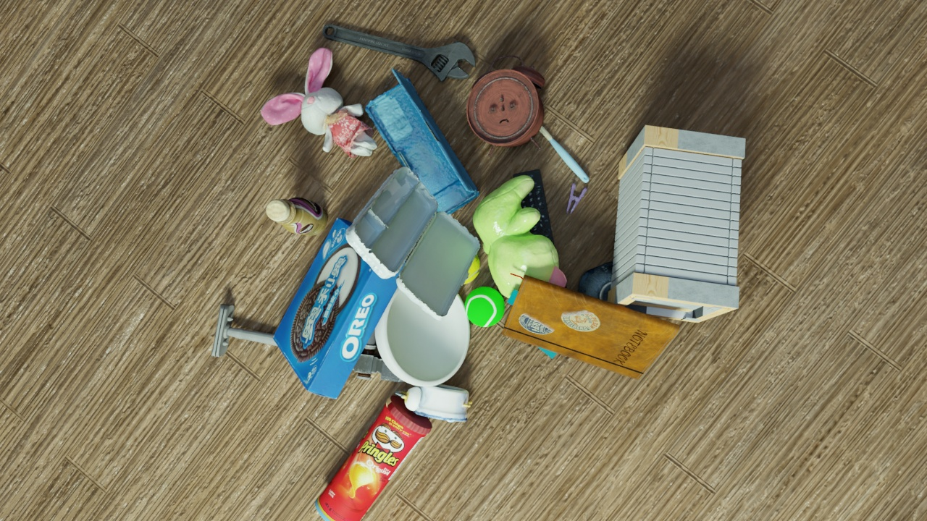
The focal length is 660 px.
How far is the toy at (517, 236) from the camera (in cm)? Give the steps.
Endpoints: (526, 174), (557, 285)
Actual size ≈ 18.0 cm
Apparent size = √((557 - 526)² + (285 - 174)²) = 115 px
Depth = focal length · actual size / apparent size = 660 · 18.0 / 115 = 103.3 cm
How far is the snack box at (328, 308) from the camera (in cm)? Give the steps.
Endpoints: (339, 218), (330, 397)
Actual size ≈ 28.3 cm
Apparent size = √((339 - 330)² + (397 - 218)²) = 179 px
Depth = focal length · actual size / apparent size = 660 · 28.3 / 179 = 104.3 cm
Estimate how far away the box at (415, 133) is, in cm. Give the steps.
Endpoints: (392, 69), (473, 200)
Actual size ≈ 24.8 cm
Apparent size = √((473 - 392)² + (200 - 69)²) = 154 px
Depth = focal length · actual size / apparent size = 660 · 24.8 / 154 = 106.3 cm
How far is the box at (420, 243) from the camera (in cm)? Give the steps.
Endpoints: (368, 200), (459, 291)
Actual size ≈ 19.0 cm
Apparent size = √((459 - 368)² + (291 - 200)²) = 129 px
Depth = focal length · actual size / apparent size = 660 · 19.0 / 129 = 97.2 cm
